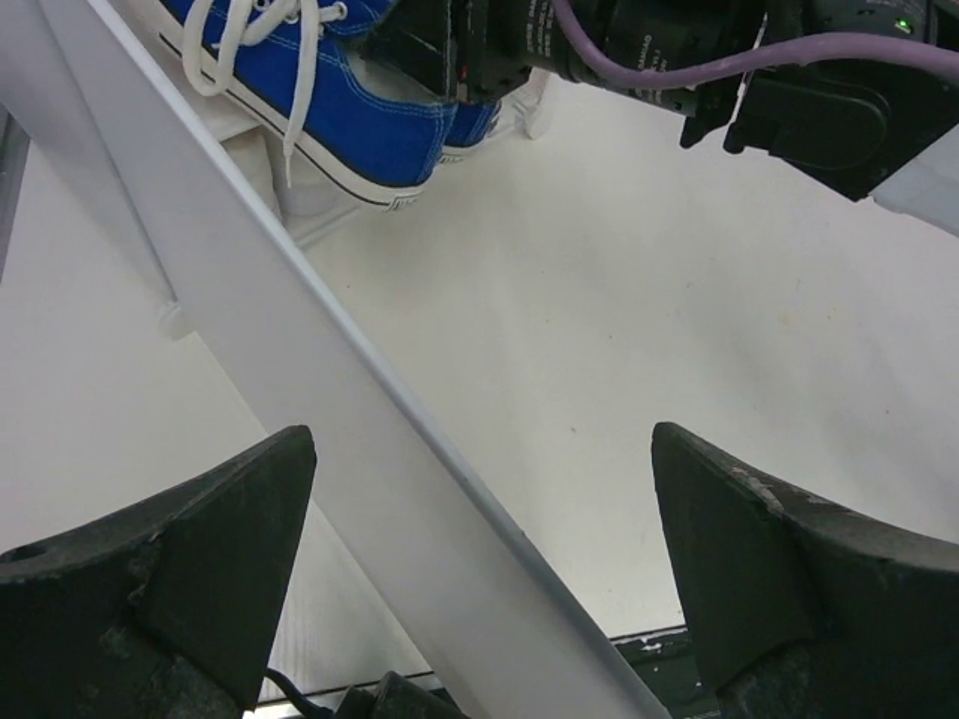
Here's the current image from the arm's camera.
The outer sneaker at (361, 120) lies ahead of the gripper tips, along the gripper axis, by 228mm.
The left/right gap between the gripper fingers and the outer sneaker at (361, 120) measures 66mm left.
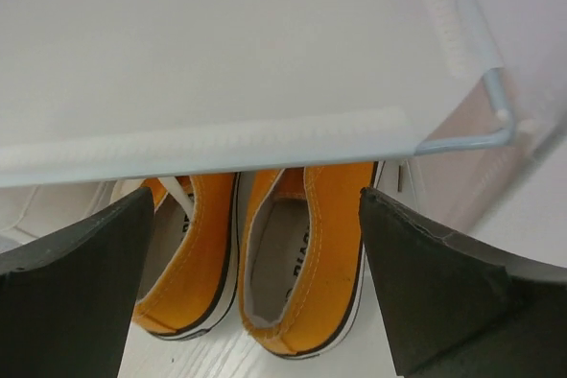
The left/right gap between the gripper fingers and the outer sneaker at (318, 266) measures 30mm right.
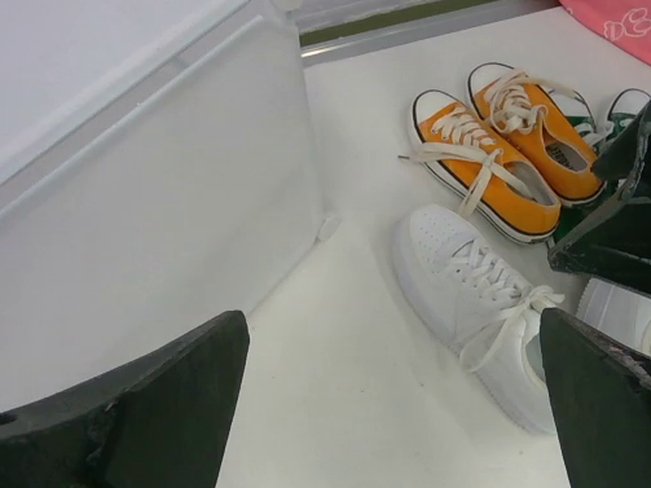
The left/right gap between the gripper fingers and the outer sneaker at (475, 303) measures 78mm right.
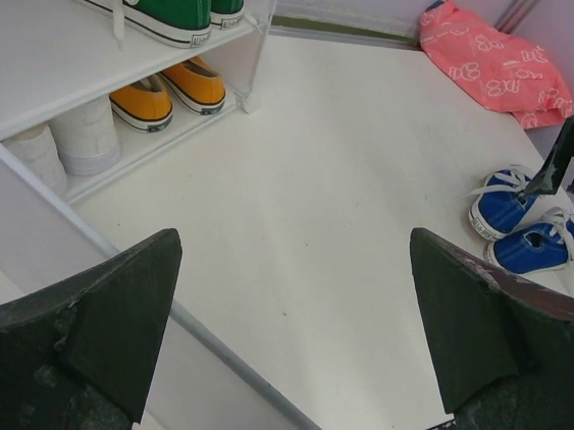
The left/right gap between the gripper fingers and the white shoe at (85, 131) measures 230mm left.
